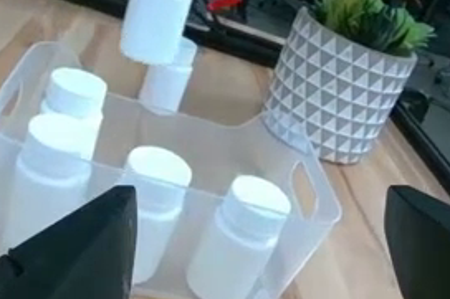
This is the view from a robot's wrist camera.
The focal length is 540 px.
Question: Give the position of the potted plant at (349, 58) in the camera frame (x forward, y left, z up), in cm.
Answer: (50.8, -12.1, 6.2)

